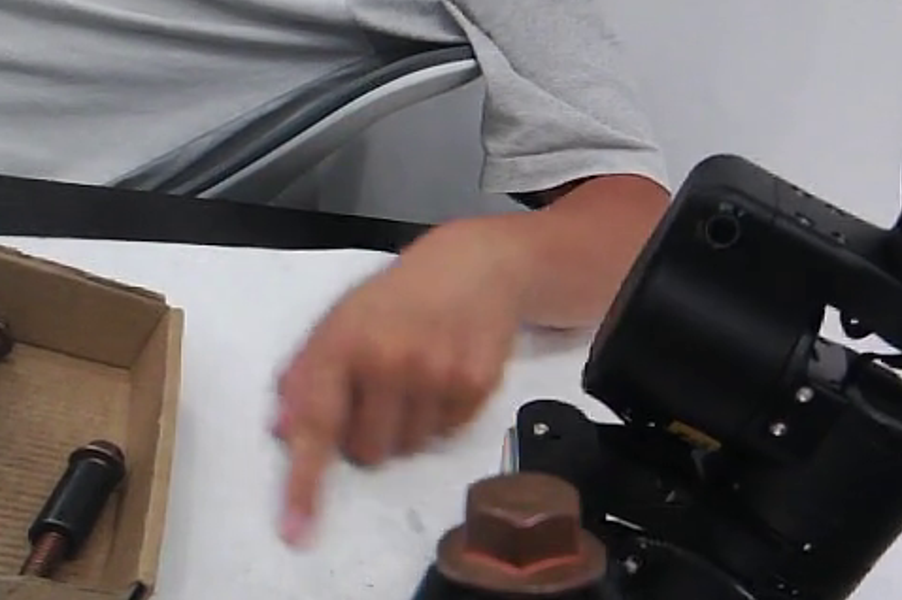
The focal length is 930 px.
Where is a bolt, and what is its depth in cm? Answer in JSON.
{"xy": [65, 521], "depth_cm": 32.3}
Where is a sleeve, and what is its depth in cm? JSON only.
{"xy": [565, 121], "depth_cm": 62.6}
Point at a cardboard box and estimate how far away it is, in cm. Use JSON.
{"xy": [91, 370], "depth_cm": 40.5}
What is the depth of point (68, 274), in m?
0.388
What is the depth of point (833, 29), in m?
0.742
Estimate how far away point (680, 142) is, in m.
0.857
